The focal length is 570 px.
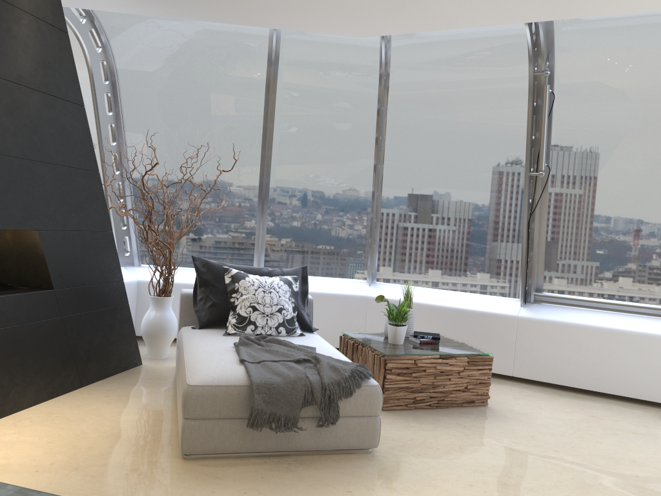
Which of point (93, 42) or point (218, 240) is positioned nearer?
point (93, 42)

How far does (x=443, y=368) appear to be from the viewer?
14.3 feet

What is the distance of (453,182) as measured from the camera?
586 cm

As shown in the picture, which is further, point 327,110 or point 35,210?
point 327,110

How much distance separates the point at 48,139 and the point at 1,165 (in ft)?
1.38

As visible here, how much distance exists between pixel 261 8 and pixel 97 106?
86.5 inches

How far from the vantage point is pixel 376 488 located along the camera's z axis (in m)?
2.95

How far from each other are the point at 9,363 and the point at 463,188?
426 cm

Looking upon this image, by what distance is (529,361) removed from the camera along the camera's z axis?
533cm

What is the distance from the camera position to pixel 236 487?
2.84m

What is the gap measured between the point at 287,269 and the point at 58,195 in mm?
1926

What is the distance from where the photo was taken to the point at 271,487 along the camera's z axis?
2.86m

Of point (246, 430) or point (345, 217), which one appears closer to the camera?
point (246, 430)

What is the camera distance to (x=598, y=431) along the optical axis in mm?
4137

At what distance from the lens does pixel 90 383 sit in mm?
4327

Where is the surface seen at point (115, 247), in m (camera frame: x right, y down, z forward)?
(-1.69, 0.00, 4.48)

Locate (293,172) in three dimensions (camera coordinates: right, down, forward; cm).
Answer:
(-40, -81, 614)

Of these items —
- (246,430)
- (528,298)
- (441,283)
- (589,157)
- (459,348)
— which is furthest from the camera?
(441,283)

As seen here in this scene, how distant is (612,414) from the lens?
4.60m

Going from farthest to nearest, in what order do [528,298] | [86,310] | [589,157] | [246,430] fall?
[528,298], [589,157], [86,310], [246,430]

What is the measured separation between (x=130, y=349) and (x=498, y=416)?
3019 mm

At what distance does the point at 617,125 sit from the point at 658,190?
670 millimetres

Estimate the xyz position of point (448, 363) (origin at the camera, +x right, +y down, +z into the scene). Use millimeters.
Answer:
(903, 883, 4388)
